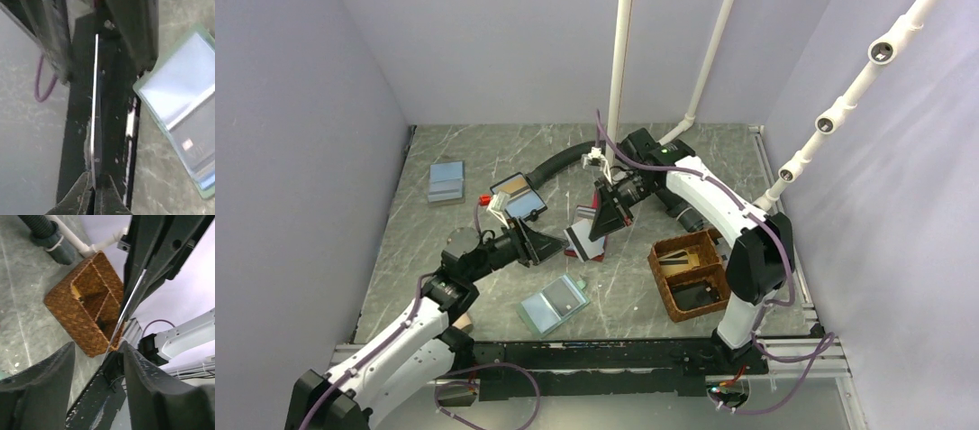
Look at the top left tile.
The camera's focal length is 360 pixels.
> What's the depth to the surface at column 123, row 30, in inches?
Maybe 7 inches.
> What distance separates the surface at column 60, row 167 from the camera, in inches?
Its depth is about 19 inches.
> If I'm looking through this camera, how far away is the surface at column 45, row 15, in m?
That's 0.16 metres.
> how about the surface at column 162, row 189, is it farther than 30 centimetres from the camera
yep
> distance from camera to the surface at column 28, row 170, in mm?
The camera is 538 millimetres from the surface at column 28, row 170.
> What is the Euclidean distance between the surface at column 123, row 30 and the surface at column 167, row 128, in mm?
It comes to 212 millimetres.
